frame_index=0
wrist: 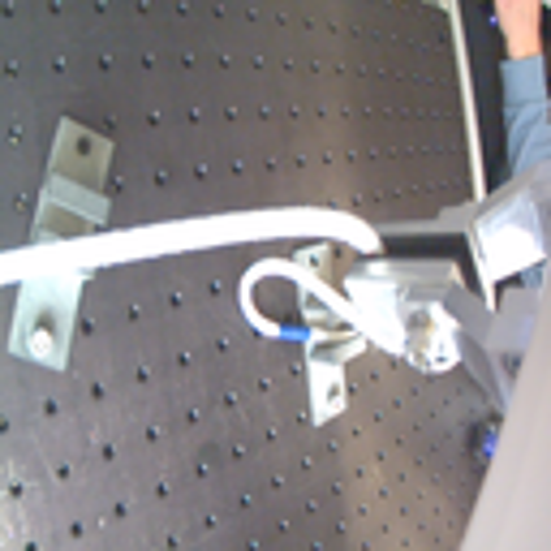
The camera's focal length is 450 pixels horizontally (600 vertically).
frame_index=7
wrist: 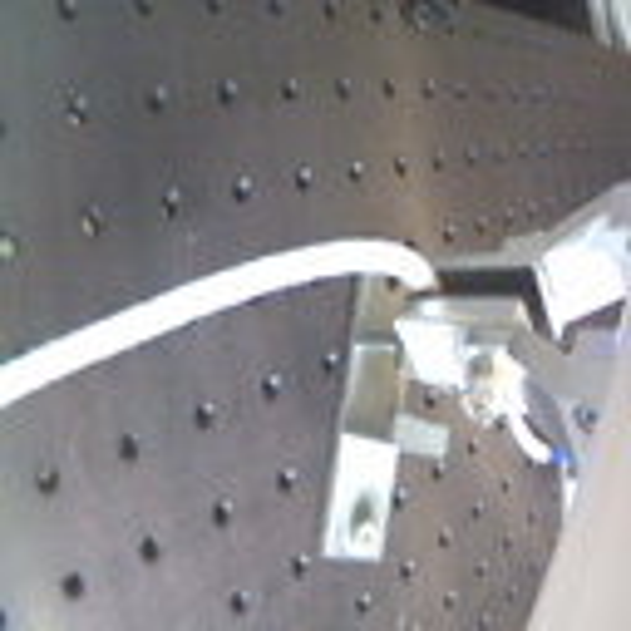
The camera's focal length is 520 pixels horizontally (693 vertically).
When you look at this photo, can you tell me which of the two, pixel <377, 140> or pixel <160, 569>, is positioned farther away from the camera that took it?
pixel <377, 140>
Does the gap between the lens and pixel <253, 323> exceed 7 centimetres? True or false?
True
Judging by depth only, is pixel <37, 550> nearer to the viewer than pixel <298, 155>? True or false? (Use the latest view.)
True
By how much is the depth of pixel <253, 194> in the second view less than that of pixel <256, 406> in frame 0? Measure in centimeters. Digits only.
10.5
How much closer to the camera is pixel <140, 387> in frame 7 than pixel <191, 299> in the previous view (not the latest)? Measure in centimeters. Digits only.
10.4
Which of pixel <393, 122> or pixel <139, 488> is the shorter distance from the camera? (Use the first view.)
pixel <139, 488>
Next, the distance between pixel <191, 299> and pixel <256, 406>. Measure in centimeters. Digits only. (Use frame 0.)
6.6
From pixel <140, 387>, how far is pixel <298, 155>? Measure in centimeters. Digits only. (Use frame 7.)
8.1
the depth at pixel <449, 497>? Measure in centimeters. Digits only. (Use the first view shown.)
40.8
